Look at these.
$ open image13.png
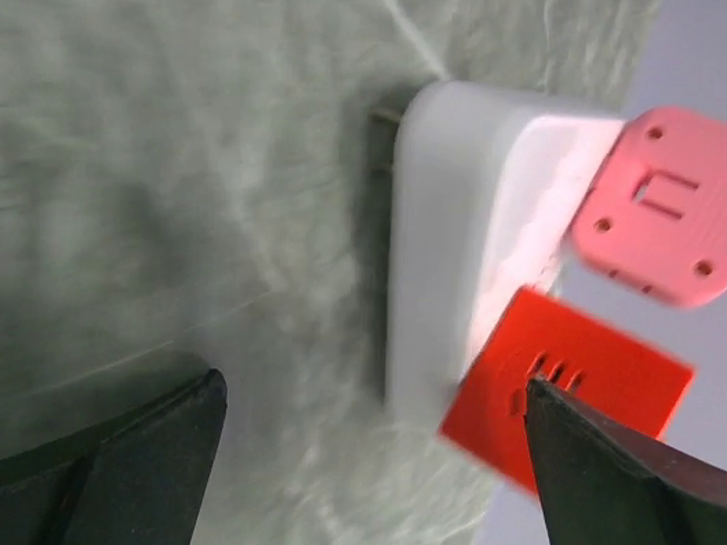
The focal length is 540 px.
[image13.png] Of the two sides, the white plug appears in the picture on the right.
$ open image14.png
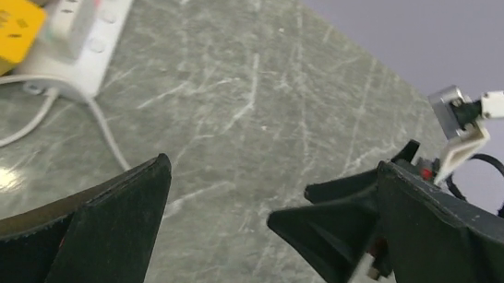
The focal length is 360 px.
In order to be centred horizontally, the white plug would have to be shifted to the right.
